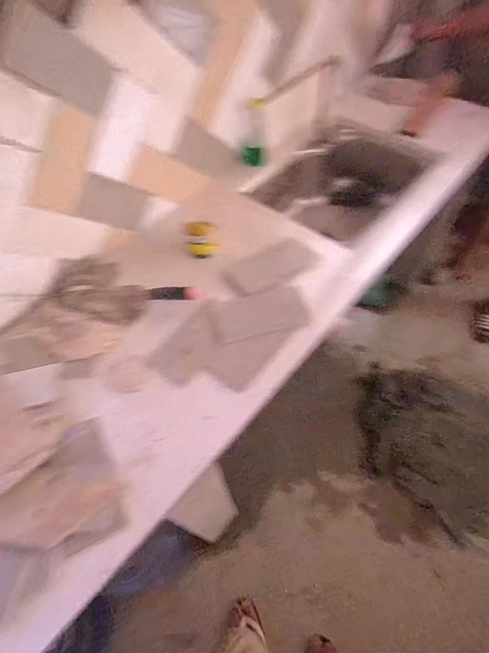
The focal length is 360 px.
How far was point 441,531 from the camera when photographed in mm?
1230

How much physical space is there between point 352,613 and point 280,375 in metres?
1.070

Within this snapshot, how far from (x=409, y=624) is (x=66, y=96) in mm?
1761

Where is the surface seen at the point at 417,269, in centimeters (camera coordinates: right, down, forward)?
(82.4, -26.9, 172.2)

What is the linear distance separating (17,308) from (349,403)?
1.299 meters

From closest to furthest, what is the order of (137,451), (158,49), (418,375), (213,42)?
(137,451), (158,49), (213,42), (418,375)

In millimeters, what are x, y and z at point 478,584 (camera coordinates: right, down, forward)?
(768, 845, 1175)

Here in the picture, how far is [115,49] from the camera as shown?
27.00 inches

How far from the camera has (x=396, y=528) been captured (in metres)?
1.310

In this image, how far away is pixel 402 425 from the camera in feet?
4.658

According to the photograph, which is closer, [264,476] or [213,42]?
[213,42]

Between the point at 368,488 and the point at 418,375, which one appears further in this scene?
the point at 418,375

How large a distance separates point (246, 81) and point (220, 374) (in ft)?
2.629

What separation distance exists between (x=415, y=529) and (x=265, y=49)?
1.585 meters

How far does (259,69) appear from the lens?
0.981 metres

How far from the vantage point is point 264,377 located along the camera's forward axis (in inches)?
28.69

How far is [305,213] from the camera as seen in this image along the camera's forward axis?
4.417ft

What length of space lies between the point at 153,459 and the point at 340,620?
109.5cm

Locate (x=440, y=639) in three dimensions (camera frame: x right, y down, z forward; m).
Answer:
(0.644, 1.029, 1.176)

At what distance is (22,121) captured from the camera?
1.999 feet

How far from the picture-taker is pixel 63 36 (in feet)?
1.968

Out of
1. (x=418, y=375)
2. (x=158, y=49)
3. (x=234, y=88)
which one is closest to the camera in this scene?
(x=158, y=49)

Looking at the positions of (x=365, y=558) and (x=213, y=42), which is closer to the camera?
(x=213, y=42)
